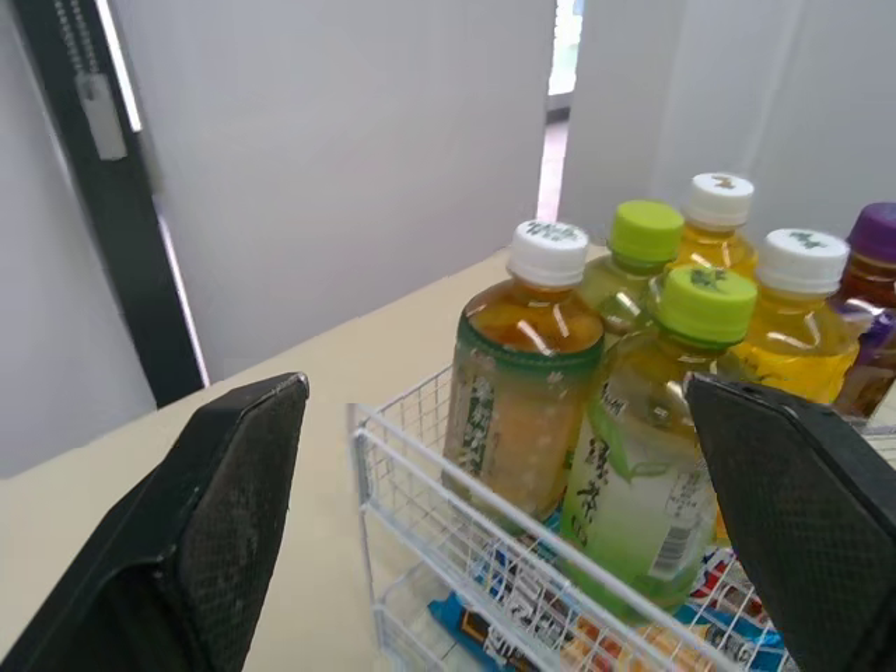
the white cap at (549, 251) range from camera - 21 centimetres
width of the green cap at (648, 227) - 3 centimetres
the white cap at (549, 251) est. width - 3 centimetres
camera range to the green-capped bottle at (639, 504) - 21 centimetres
distance between the green-capped bottle at (639, 504) and the green cap at (648, 227) - 12 centimetres
